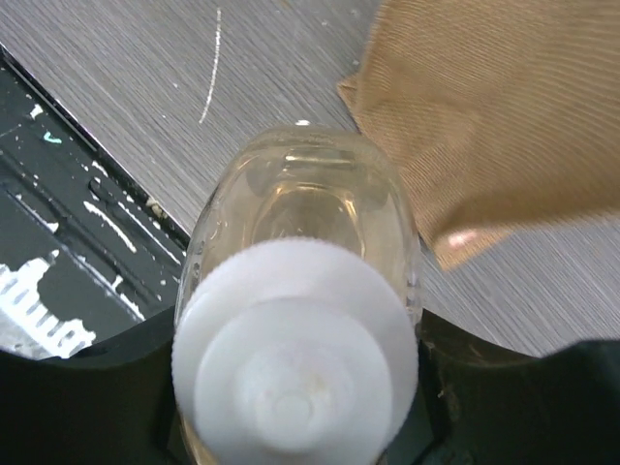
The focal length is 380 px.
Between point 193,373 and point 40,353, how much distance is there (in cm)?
3.1

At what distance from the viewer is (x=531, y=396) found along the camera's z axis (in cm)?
7.4

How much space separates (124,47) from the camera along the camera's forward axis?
0.261 m

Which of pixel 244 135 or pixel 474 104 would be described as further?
pixel 244 135

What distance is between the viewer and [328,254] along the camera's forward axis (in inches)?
2.89

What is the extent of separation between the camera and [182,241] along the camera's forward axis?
0.911ft

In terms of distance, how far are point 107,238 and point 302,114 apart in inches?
6.57

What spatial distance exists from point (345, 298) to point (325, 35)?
9.71 inches

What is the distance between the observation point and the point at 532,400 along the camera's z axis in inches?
2.90

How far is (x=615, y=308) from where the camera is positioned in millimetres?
295

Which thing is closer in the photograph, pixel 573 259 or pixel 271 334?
pixel 271 334

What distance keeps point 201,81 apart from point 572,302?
324mm

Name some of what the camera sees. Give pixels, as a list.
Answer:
- amber white-capped bottle [300,223]

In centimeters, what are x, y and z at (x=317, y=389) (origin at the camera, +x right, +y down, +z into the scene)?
(0.2, 2.7, 6.6)

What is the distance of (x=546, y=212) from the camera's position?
152 millimetres

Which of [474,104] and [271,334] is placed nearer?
[271,334]

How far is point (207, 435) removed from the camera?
0.069m

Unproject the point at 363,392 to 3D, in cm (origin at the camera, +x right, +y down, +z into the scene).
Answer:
(1.1, 2.8, 6.8)
